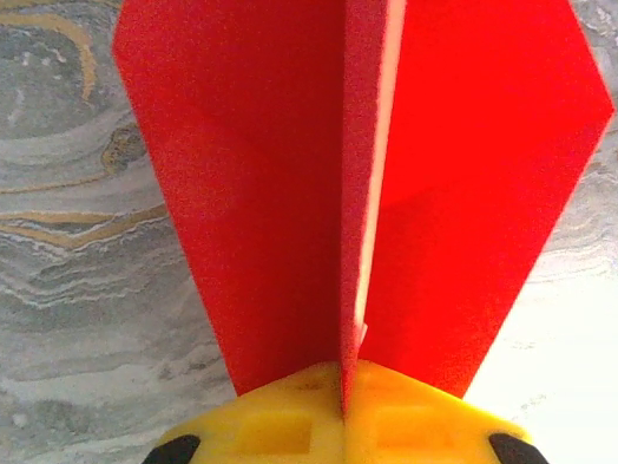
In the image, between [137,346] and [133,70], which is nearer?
[133,70]

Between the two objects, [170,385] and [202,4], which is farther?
[170,385]

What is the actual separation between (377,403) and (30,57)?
0.084 meters

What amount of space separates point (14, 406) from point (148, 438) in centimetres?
2.6

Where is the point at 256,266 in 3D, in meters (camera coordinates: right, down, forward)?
(-0.009, 0.006, 0.083)

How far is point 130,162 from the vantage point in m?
0.090

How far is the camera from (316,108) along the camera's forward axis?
0.245ft

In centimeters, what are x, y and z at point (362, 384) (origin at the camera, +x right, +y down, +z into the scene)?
(0.9, 2.6, 7.9)

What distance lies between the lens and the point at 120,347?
0.317 feet

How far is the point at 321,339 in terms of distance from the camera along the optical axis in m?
0.088

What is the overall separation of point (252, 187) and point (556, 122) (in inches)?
2.26

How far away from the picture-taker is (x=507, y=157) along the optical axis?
3.33 inches

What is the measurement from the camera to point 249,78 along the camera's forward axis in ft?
0.243

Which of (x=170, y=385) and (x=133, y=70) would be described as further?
(x=170, y=385)

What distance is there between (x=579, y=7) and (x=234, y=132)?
0.310ft

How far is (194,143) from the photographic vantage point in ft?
0.255

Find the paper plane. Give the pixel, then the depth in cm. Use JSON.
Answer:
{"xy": [247, 165], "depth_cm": 7.8}

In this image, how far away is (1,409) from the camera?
0.093 m
